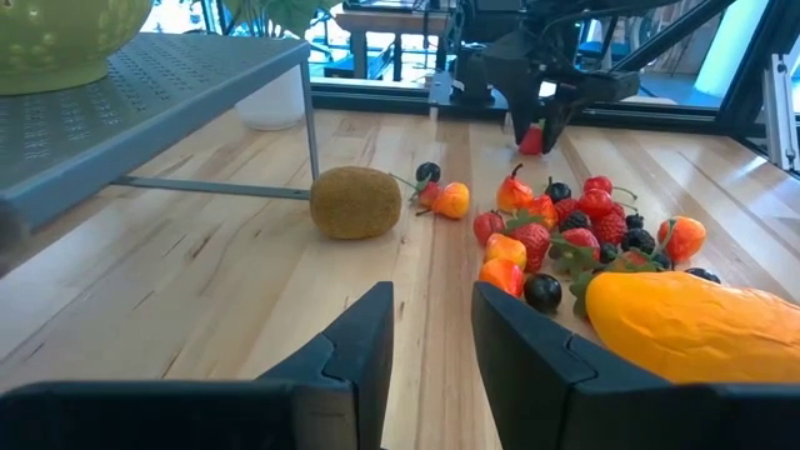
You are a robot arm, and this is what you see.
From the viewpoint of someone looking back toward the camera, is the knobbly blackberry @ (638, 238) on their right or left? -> Left
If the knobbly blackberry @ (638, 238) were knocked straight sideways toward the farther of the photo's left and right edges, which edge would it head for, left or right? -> Left
